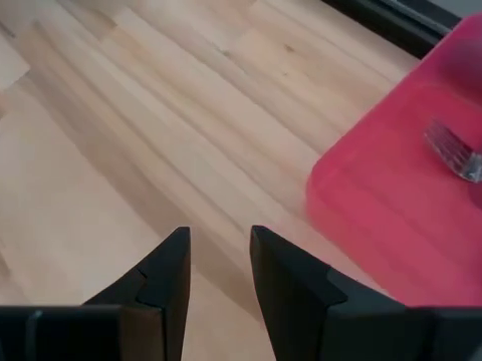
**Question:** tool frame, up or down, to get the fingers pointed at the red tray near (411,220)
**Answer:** down

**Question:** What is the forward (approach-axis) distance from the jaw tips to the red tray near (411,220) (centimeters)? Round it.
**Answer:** 13

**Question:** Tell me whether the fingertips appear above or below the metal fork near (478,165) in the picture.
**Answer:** below

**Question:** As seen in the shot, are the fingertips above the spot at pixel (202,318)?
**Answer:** yes

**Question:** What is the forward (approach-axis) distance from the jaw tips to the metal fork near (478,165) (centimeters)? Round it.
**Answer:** 14

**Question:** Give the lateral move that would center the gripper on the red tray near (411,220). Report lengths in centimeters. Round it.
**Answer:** 16 right

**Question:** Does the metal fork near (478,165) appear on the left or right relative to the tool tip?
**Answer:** right

